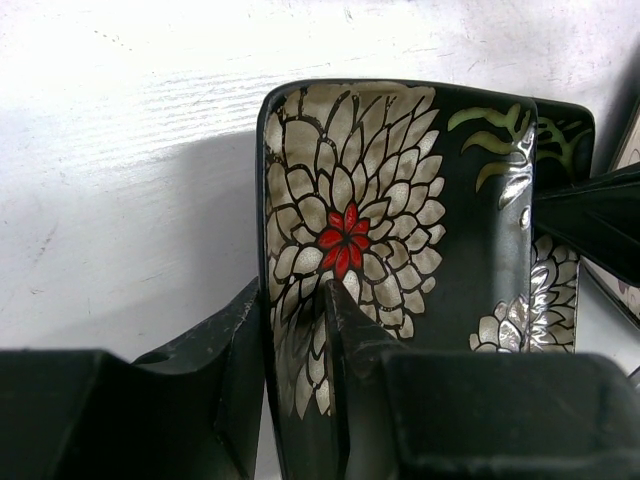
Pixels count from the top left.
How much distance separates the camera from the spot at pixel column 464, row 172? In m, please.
0.190 meters.
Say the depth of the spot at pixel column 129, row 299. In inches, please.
6.2 inches.
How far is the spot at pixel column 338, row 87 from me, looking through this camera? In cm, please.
13.0 centimeters.
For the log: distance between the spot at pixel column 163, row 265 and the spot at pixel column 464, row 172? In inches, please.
5.7 inches.
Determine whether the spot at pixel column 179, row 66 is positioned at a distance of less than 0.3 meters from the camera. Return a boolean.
True
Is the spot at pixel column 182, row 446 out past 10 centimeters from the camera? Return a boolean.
False
